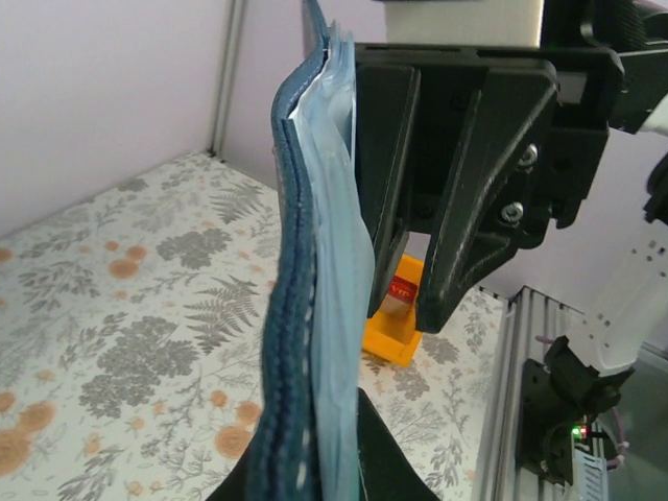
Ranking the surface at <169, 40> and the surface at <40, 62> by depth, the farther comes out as the surface at <169, 40>.
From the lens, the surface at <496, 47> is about 15.3 centimeters away.
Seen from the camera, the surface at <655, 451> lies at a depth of 66.0 centimeters.
